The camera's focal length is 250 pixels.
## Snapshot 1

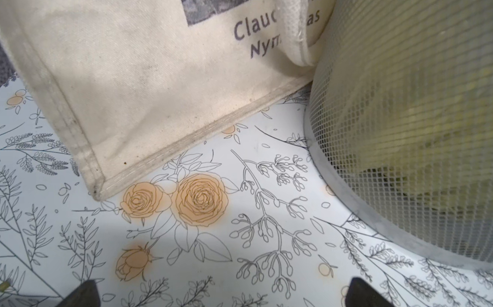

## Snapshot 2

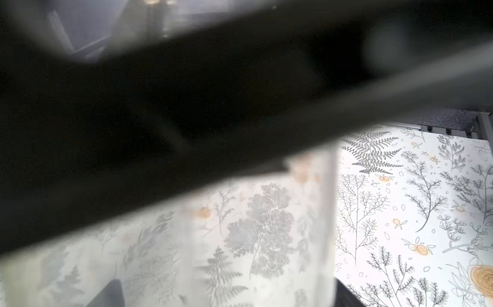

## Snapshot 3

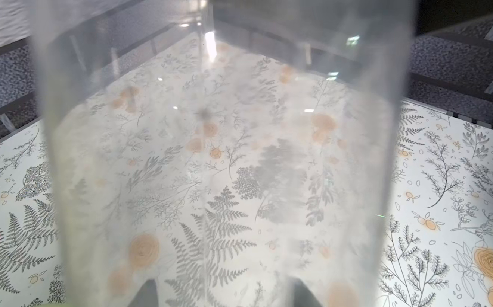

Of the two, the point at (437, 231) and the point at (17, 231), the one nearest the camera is the point at (17, 231).
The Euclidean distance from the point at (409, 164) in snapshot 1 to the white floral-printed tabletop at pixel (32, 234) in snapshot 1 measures 8.9in.
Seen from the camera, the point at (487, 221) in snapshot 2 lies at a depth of 14.8in.
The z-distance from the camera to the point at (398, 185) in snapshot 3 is 15.2in.
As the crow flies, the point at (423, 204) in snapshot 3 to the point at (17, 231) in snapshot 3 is 21.2in.
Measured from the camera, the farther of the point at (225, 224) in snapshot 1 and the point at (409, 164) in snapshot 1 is the point at (225, 224) in snapshot 1.
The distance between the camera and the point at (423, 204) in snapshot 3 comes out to 14.6in.
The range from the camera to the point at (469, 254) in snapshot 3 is 13.0in.
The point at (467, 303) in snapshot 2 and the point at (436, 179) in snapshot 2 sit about 7.0in from each other.
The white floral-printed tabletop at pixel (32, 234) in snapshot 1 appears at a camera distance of 5.8in.
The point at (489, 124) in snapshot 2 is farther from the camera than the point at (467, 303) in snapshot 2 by 8.1in.
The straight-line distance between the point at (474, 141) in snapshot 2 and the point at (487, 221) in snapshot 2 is 6.7in.
